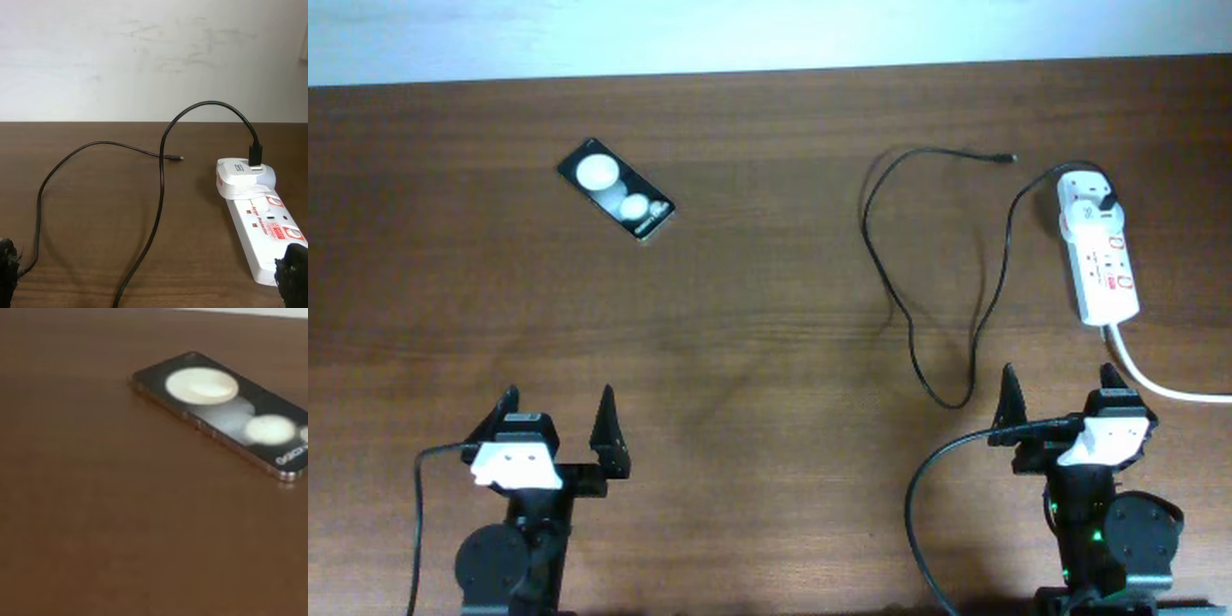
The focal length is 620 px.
What's the camera's distance to pixel column 257, row 611?
A. 31.5 cm B. 51.1 cm C. 19.4 cm

A.

Does the gap between the lens and the black phone @ column 239, row 418 exceed 60 cm?
A. No B. Yes

A.

What's the 3D distance the black phone @ column 239, row 418 to pixel column 137, row 409?
A. 4.0 cm B. 2.1 cm C. 7.7 cm D. 1.1 cm

C.

From the camera, how far is pixel column 173, row 486?
A. 85.5 cm B. 39.5 cm

B.

Checking: how far is pixel column 137, row 409 from my camera right now?
A. 46.7 cm B. 69.2 cm

A.

